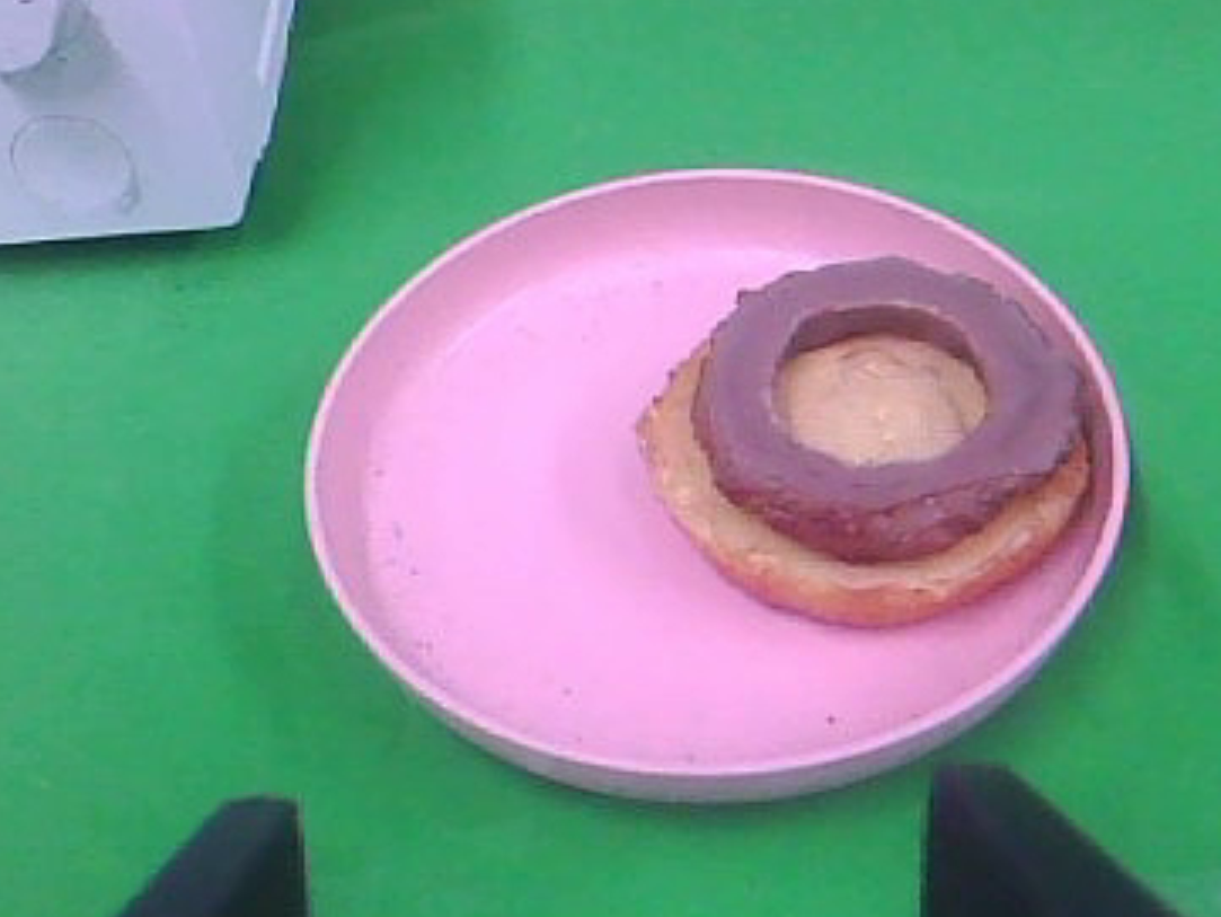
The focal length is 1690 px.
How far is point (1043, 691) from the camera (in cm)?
42.5
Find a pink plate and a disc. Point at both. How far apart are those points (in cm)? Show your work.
Pink plate: pixel (481, 522), depth ≈ 46.2 cm
Disc: pixel (779, 414), depth ≈ 43.7 cm
Difference in the image plane ≈ 8.4 cm
Depth difference = 46.2 − 43.7 = 2.5 cm
Straight-line distance = √(difference in the image plane² + depth difference²) = √(8.4² + 2.5²) = 8.8 cm
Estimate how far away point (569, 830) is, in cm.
41.0
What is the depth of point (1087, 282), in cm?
51.3
